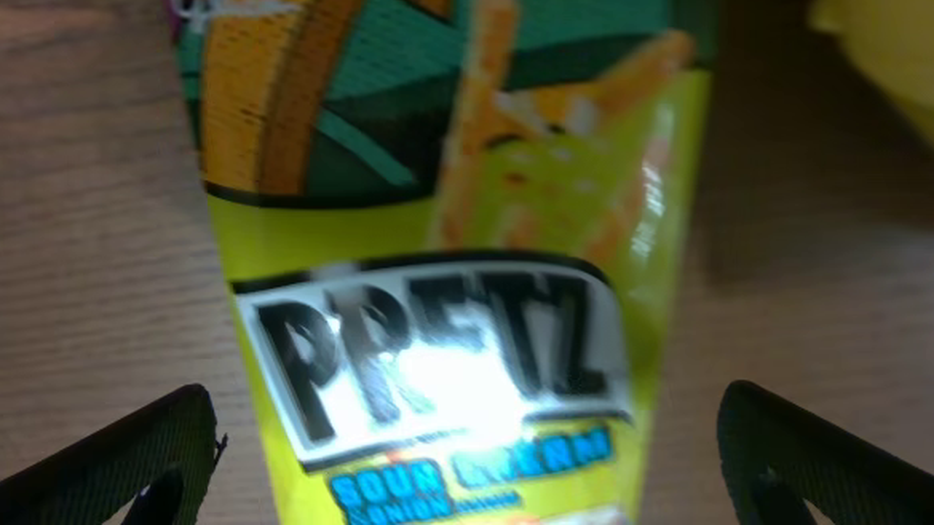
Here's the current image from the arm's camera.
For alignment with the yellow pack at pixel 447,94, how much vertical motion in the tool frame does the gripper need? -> Up 59 millimetres
